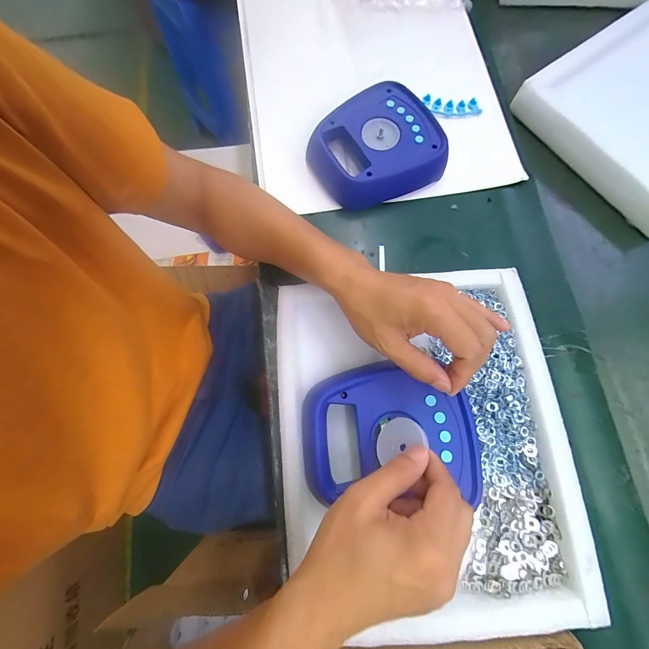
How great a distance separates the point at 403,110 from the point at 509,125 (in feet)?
0.60

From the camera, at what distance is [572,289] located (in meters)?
0.39

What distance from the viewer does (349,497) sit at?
0.732ft

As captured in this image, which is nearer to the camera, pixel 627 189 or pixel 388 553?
pixel 388 553

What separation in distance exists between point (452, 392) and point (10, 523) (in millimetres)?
387

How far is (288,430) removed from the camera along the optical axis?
1.039ft

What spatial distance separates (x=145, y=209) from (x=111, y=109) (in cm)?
9.8

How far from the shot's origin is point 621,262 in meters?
0.41

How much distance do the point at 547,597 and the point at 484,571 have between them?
56mm

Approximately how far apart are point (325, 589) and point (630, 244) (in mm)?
567

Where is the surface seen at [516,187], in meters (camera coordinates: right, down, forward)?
(0.280, -0.200, 0.427)

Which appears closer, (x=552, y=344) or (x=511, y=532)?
(x=511, y=532)

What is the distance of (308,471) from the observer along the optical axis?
0.31m

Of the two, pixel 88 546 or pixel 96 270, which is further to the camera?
pixel 88 546

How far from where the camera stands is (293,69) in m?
0.69

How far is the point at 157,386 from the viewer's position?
37.5cm

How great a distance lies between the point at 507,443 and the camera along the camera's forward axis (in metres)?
0.32

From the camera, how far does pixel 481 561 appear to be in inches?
11.75

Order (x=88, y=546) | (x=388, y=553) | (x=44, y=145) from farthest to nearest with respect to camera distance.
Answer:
(x=88, y=546)
(x=44, y=145)
(x=388, y=553)

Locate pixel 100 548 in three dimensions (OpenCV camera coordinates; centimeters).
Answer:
(-64.2, 64.1, 83.6)

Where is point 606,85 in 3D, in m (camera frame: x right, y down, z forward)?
(0.519, -0.440, 0.538)

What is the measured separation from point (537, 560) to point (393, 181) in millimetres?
458

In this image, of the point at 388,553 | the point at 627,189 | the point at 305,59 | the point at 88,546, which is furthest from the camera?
the point at 88,546
